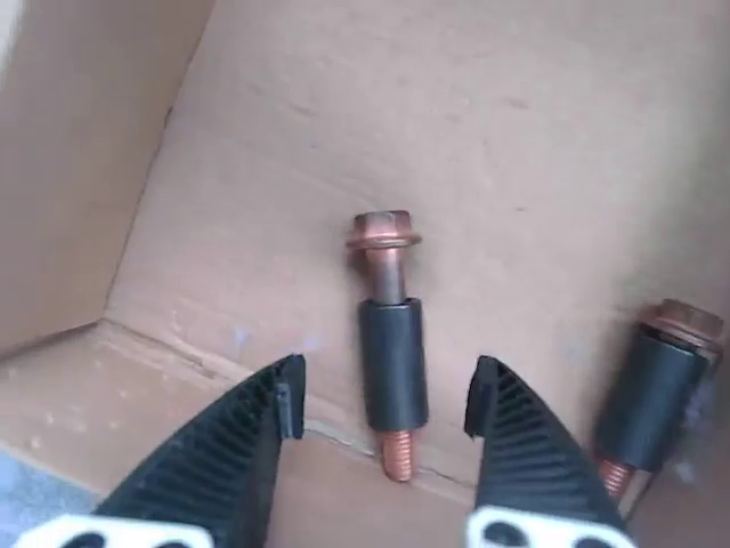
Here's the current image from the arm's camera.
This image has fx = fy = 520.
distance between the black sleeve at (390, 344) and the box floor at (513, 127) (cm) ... 7.1
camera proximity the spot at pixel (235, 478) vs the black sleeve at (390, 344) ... spot at pixel (235, 478)
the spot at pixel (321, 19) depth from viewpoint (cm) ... 14.8
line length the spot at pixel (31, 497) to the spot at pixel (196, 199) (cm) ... 11.0
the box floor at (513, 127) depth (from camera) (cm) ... 14.9
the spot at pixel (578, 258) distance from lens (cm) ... 15.2
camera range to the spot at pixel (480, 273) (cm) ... 15.3
